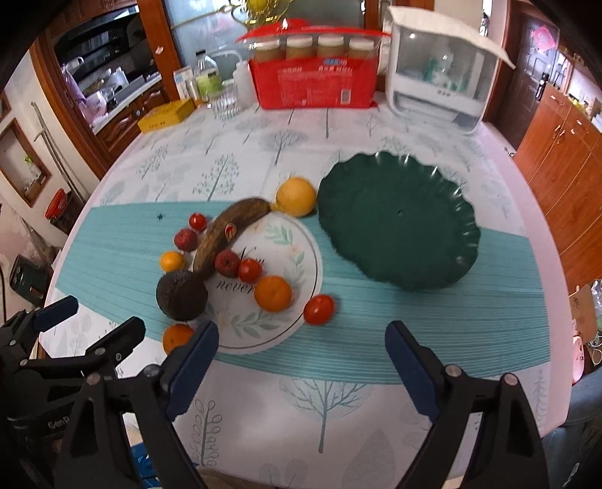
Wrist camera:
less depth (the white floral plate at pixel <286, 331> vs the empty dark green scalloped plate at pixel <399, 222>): The white floral plate.
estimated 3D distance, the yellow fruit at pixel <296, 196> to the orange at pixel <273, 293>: 12.5 centimeters.
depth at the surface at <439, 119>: 42.3 centimeters.
